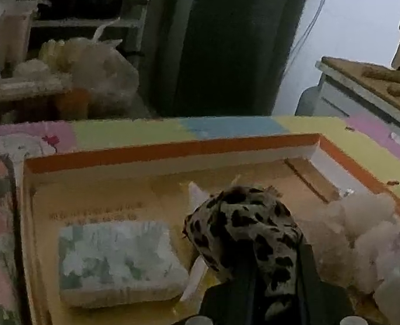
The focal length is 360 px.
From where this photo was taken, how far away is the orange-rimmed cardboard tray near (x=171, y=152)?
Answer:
In camera coordinates, the orange-rimmed cardboard tray near (x=171, y=152) has a depth of 30.7 centimetres.
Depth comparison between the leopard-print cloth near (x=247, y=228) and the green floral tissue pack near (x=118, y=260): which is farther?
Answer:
Of the two, the leopard-print cloth near (x=247, y=228) and the green floral tissue pack near (x=118, y=260), the farther is the green floral tissue pack.
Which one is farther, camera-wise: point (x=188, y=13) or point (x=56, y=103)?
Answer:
Comparing point (x=56, y=103) and point (x=188, y=13), the more distant object is point (x=188, y=13).
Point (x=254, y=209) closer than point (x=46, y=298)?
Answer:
yes
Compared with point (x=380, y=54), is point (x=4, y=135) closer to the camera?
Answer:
yes
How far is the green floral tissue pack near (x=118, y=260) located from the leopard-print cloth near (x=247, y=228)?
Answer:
Measured in 3D, the distance from the green floral tissue pack near (x=118, y=260) to the leopard-print cloth near (x=247, y=228) is 11.0 centimetres.
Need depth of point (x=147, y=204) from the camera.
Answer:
Point (x=147, y=204) sits 28.1 centimetres from the camera.
